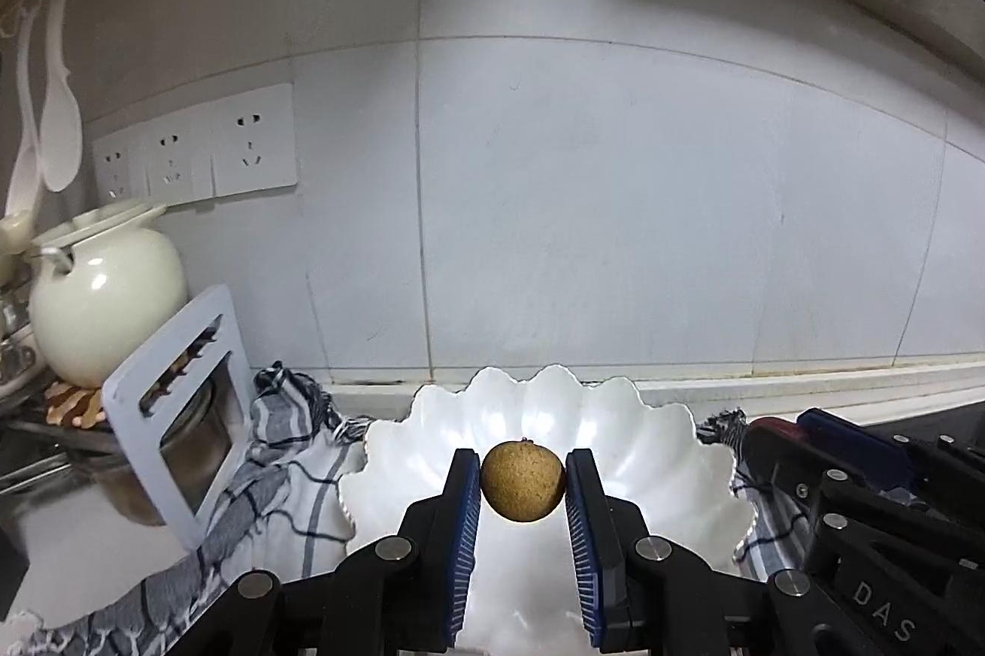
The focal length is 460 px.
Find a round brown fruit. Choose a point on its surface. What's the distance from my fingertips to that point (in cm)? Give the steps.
Where the fingertips would meet: pixel (520, 463), depth: about 13.1 cm
Round brown fruit: pixel (523, 481), depth: about 11.2 cm
Ahead = object depth - fingertip depth = 11.2 - 13.1 = -1.9 cm
Right of the fingertips: about 0.1 cm
Down from the fingertips: about 0.0 cm
Total distance = sqrt(ahead^2 + right^2 + down^2) = sqrt((-1.9)^2 + 0.1^2 + 0.0^2) = 1.9 cm
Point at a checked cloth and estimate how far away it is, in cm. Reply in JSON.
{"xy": [256, 496], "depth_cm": 32.2}
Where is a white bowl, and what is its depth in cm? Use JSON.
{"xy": [648, 434], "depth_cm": 38.8}
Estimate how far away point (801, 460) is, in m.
0.131
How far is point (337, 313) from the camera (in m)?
0.408
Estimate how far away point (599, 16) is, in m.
0.298
